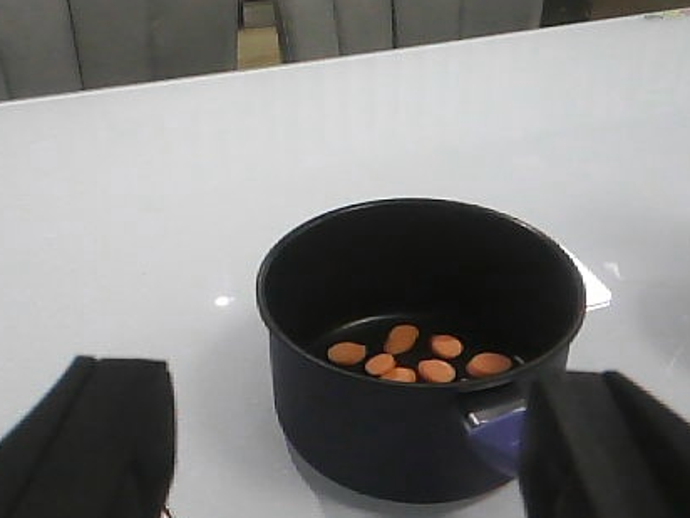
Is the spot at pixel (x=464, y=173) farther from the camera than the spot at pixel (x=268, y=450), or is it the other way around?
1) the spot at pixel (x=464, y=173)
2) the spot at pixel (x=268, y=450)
1)
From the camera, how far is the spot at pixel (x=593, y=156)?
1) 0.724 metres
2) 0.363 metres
1)
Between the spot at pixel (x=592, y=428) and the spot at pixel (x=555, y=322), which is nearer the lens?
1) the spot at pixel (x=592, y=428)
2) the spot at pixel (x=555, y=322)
1)
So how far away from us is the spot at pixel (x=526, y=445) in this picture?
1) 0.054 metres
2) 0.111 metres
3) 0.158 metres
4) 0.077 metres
2)
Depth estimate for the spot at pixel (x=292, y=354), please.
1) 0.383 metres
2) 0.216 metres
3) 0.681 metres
1)
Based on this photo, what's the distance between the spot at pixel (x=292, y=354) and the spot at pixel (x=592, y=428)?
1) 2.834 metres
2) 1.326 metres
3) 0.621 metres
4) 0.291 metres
4)
